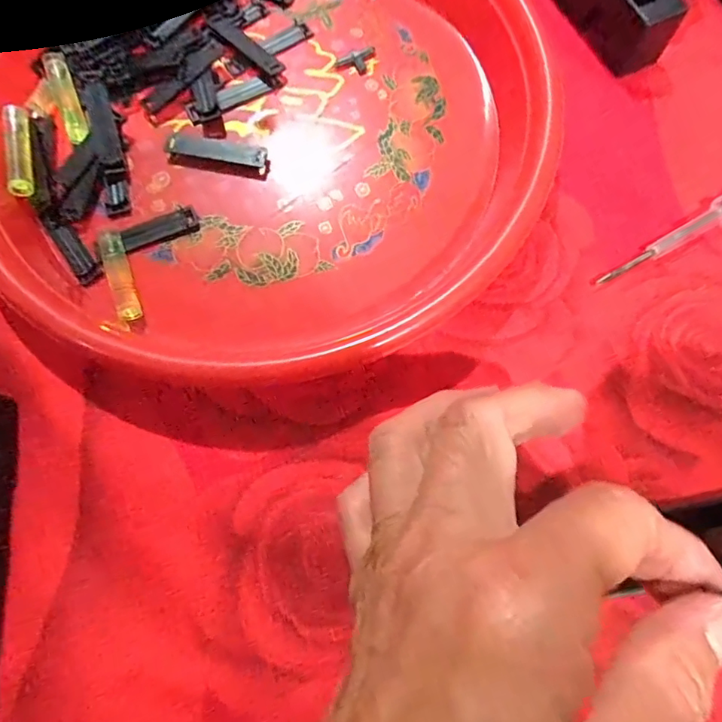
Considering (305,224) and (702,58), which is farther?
(702,58)

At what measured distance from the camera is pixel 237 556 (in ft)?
0.630

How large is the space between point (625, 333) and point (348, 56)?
0.184 m

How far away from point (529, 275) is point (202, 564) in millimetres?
176

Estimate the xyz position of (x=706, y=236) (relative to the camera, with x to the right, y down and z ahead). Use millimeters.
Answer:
(152, -55, 230)

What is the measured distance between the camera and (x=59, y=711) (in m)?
0.178

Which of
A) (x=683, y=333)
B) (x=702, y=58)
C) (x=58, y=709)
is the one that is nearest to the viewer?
(x=58, y=709)

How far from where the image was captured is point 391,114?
0.246 metres

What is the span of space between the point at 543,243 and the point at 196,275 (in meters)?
0.152

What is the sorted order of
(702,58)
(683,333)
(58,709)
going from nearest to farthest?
(58,709) → (683,333) → (702,58)

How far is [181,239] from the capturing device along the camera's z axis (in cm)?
22.8

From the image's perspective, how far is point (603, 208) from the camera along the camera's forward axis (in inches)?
9.26

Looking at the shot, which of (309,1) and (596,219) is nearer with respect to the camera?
(596,219)

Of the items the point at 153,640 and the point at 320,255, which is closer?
the point at 153,640

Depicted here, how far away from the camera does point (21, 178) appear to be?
0.747 feet

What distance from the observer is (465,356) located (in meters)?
0.214

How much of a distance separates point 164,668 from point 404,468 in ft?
0.383

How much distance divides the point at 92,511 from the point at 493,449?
0.154 m

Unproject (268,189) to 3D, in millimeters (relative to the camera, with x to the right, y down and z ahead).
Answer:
(-42, -77, 235)

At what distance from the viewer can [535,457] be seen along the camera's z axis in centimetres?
20.3

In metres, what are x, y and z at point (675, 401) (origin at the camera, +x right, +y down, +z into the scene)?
(0.125, 0.016, 0.208)

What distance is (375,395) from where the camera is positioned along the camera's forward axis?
207mm

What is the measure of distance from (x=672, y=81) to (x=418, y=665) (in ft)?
0.936
